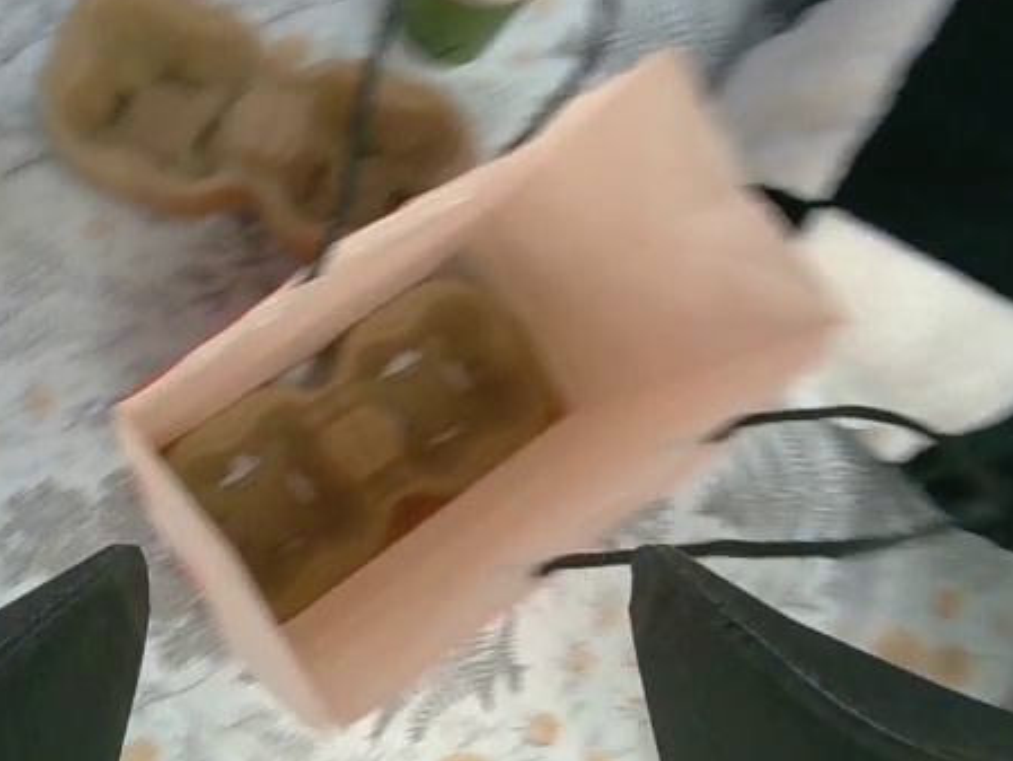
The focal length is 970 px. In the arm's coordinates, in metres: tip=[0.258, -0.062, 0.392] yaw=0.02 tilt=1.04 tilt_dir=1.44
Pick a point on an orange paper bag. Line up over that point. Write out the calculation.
Orange paper bag: at (605, 229)
Spot straight below the gripper: (225, 570)
Error right in the picture: about 0.135 m
Error up in the picture: about 0.136 m
Picture right, in the arm's axes = (cos(yaw), sin(yaw)) = (cos(0.02), sin(0.02)) = (1.000, 0.020)
Picture up, in the arm's axes = (-sin(yaw), cos(yaw)) = (-0.020, 1.000)
Move = error right * picture right + error up * picture up = 0.135 * (1.000, 0.020) + 0.136 * (-0.020, 1.000) = (0.132, 0.139) m
Target = tip + move = (0.258, -0.062) + (0.132, 0.139) = (0.390, 0.077) m
Length of the move = sqrt(0.132^2 + 0.139^2) = 0.192 m
Lined up already (within 0.02 m)? 0.192 >= 0.02, so no
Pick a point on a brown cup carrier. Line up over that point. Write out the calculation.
Brown cup carrier: at (195, 125)
Spot straight below the gripper: (225, 570)
Error right in the picture: about -0.026 m
Error up in the picture: about 0.235 m
Picture right, in the arm's axes = (cos(yaw), sin(yaw)) = (cos(0.02), sin(0.02)) = (1.000, 0.020)
Picture up, in the arm's axes = (-sin(yaw), cos(yaw)) = (-0.020, 1.000)
Move = error right * picture right + error up * picture up = -0.026 * (1.000, 0.020) + 0.235 * (-0.020, 1.000) = (-0.031, 0.234) m
Target = tip + move = (0.258, -0.062) + (-0.031, 0.234) = (0.227, 0.172) m
Length of the move = sqrt((-0.031)^2 + 0.234^2) = 0.236 m
Lined up already (within 0.02 m)? 0.236 >= 0.02, so no
